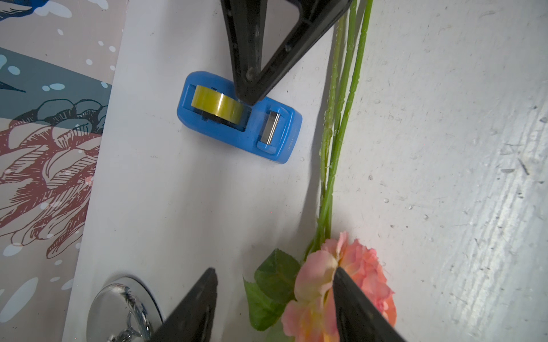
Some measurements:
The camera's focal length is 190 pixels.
Depth-wise, along the approach, the blue tape dispenser at pixel [252, 142] lies in front of the fingers by 11 centimeters.
The side offset from the fingertips to the blue tape dispenser at pixel [252, 142] works out to 2 centimeters left.
